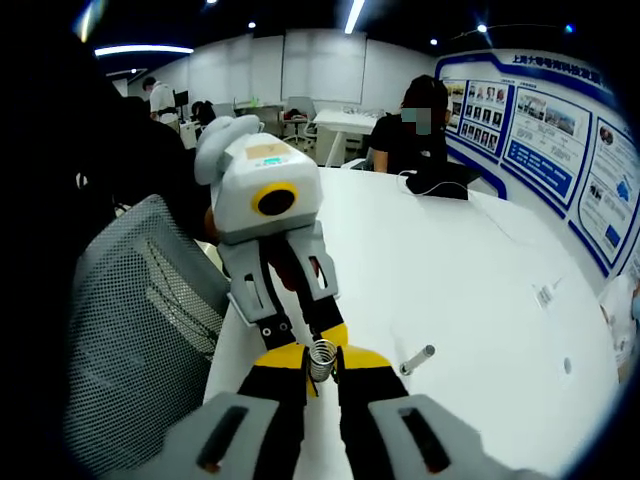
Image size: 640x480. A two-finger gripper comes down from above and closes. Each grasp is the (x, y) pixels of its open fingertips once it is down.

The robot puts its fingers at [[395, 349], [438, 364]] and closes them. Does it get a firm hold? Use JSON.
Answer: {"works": true}

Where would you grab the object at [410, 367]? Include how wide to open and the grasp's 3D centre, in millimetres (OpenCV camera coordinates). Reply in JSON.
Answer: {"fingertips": [[413, 375], [419, 348]], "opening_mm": 33, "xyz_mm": [94, 116, 175]}

